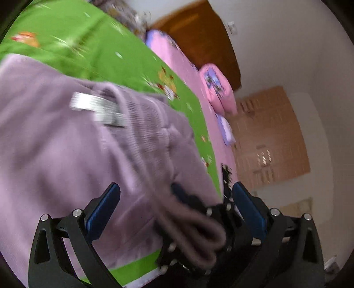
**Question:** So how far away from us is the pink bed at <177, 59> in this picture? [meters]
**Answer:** 0.951 m.

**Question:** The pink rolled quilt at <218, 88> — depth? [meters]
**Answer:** Depth: 1.385 m.

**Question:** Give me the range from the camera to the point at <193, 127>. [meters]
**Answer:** That's 0.462 m.

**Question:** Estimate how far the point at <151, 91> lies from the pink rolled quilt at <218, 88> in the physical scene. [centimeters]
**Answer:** Just about 131.4 cm.

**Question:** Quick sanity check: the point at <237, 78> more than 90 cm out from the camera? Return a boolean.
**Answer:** true

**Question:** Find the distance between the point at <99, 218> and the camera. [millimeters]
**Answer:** Around 68 mm.

